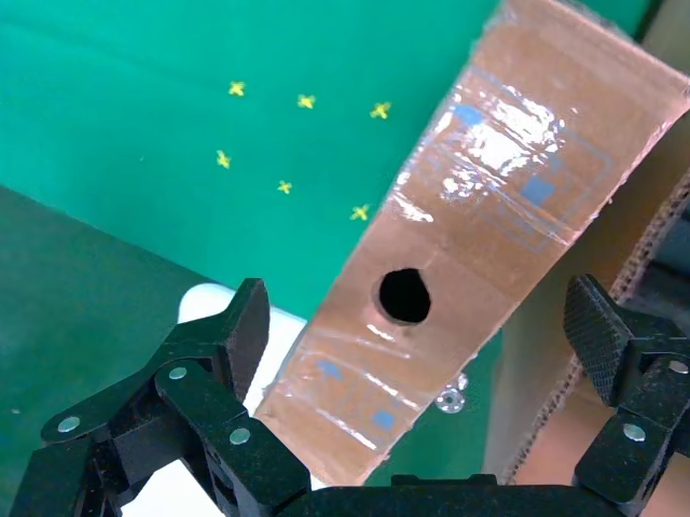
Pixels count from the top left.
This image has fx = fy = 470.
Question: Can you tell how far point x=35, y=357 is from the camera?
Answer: Approximately 65 centimeters

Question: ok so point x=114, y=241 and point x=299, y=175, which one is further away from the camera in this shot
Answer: Point x=114, y=241

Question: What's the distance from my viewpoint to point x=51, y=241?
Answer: Approximately 55 centimeters

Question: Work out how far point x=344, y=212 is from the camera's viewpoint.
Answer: Approximately 41 centimeters

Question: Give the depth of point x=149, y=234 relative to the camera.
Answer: Approximately 49 centimeters

